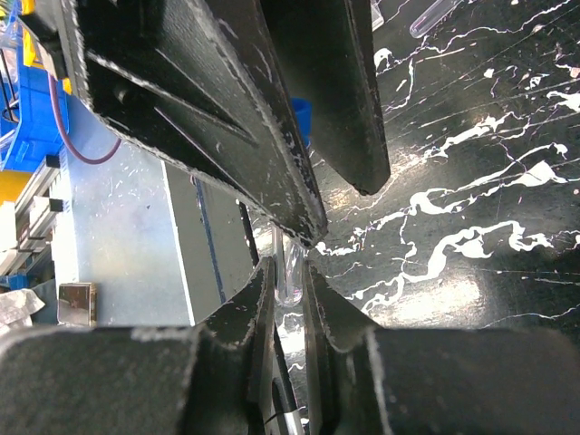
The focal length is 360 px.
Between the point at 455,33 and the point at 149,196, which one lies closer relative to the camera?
the point at 455,33

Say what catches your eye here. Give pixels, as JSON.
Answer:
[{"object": "thin clear tube", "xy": [289, 275]}]

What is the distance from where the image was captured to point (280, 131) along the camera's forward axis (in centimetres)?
8.6

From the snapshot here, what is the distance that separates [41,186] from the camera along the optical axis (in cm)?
82.4

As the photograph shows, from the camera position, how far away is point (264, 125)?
0.279ft

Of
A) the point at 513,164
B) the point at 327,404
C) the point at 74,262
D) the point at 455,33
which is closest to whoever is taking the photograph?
the point at 327,404

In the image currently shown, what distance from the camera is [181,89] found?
0.094m

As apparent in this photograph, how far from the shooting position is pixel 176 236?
1.544 feet

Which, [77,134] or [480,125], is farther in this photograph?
[77,134]

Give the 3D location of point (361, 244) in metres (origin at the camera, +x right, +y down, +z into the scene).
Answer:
(0.057, 0.019, 0.303)

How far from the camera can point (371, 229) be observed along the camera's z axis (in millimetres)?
298

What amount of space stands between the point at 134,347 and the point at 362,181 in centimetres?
10.6

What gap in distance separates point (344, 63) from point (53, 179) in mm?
894

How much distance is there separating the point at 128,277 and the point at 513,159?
52.7 cm

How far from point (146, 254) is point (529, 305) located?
1.540 feet

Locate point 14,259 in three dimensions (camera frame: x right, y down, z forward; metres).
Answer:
(-0.711, 0.097, 0.895)

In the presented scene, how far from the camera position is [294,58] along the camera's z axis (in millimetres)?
117

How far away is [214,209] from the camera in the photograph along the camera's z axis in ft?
1.395
